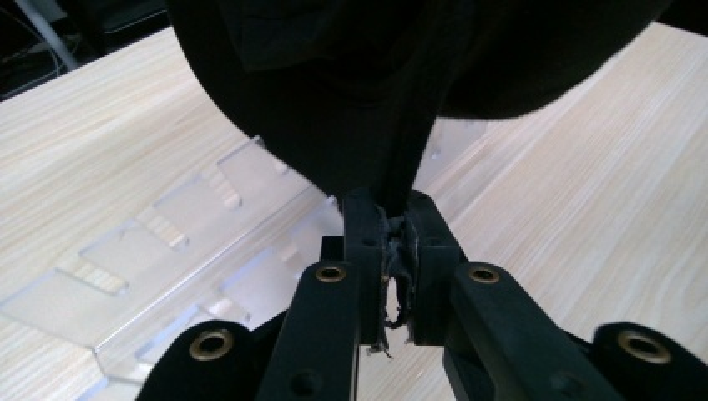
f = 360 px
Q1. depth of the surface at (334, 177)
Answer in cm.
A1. I'd estimate 18.0 centimetres.

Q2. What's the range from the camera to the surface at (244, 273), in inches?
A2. Looks like 6.4 inches.

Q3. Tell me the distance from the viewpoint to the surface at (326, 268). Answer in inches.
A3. 3.0 inches from the camera.

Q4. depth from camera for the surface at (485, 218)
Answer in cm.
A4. About 24.9 centimetres from the camera.

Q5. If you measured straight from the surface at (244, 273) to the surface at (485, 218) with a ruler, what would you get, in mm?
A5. Somewhere around 166 millimetres.

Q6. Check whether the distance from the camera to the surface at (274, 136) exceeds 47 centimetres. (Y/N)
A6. N.

